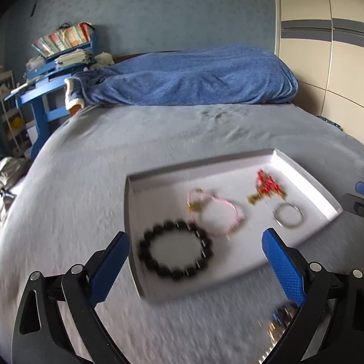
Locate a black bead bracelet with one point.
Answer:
(175, 251)

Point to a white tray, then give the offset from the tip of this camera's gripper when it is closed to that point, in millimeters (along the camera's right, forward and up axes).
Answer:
[169,179], offset (-32, 157, 41)

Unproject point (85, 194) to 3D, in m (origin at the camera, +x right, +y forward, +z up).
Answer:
(-0.178, 0.282, -0.022)

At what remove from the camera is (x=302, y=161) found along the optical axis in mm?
350

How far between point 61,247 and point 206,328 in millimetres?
214

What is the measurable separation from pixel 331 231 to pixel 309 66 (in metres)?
1.75

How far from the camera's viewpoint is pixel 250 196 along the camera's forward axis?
26.1 centimetres

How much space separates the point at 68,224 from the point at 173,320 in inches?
8.26

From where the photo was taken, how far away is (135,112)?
0.70 meters

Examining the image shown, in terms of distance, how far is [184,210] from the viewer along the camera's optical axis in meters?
0.25

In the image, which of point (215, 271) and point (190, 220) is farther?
point (190, 220)

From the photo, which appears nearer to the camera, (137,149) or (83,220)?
(83,220)

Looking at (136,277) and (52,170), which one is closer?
(136,277)

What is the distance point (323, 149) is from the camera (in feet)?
1.31

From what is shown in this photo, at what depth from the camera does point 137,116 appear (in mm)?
638

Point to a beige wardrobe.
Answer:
[351, 70]

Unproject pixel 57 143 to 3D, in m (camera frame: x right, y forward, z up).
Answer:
(-0.408, 0.445, 0.126)

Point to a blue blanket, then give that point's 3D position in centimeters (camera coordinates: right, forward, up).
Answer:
[196,75], at (7.1, 81.6, 58.2)

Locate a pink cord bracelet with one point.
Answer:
[215, 214]

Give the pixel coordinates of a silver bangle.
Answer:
(288, 215)

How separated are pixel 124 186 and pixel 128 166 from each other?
125 mm

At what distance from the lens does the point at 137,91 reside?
812mm

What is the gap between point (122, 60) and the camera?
1226 millimetres
